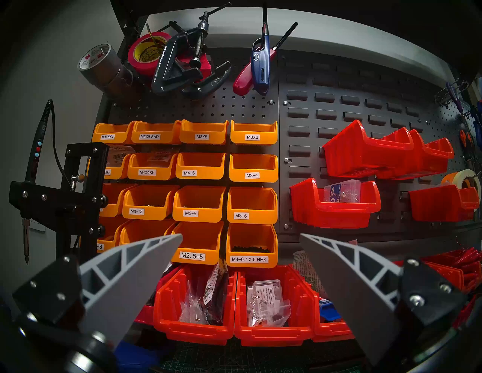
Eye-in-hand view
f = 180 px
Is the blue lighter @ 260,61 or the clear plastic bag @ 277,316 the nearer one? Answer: The clear plastic bag is closest.
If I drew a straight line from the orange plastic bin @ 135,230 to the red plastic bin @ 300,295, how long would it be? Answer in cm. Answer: approx 32.5cm
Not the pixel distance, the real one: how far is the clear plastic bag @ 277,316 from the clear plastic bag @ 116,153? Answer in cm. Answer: Estimated: 45.0cm.
